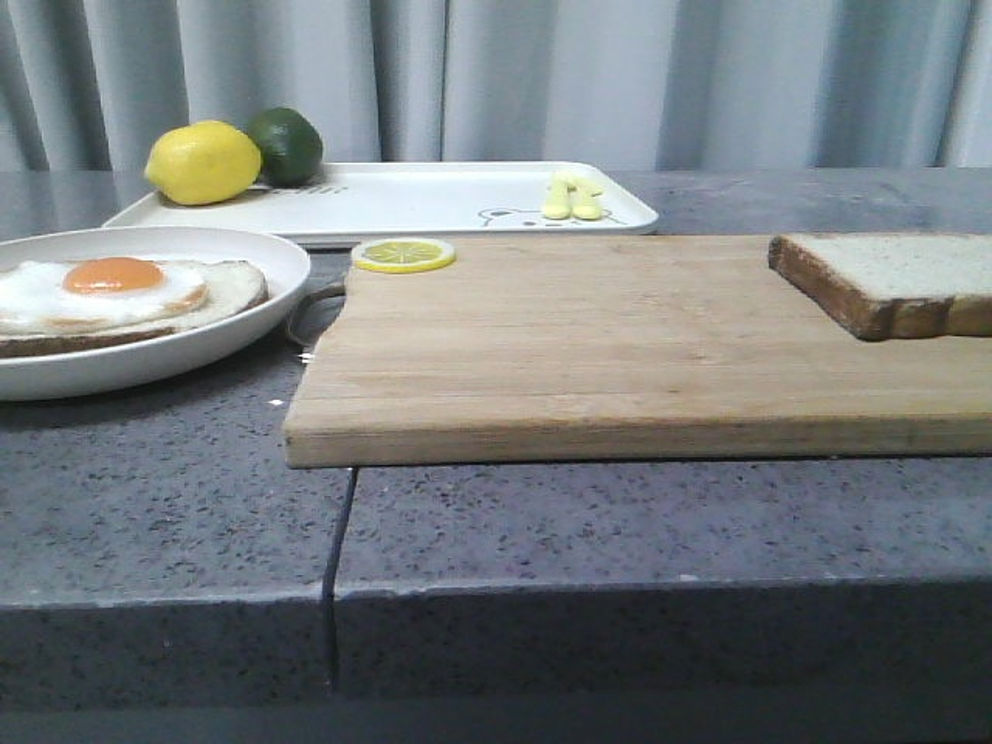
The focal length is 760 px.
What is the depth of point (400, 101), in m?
0.78
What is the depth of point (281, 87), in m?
0.82
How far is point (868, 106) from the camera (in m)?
0.85
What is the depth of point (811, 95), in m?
0.79
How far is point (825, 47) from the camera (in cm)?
77.4
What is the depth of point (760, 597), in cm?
21.1
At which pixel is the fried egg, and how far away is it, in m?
(81, 292), 0.339 m
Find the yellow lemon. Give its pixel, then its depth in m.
(194, 163), 0.583 m
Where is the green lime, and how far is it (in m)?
(290, 148), 0.650 m
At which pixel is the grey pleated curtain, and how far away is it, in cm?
(87, 86), 85.2 cm
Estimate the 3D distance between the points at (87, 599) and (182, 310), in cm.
16.7
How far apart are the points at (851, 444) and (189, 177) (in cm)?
51.0
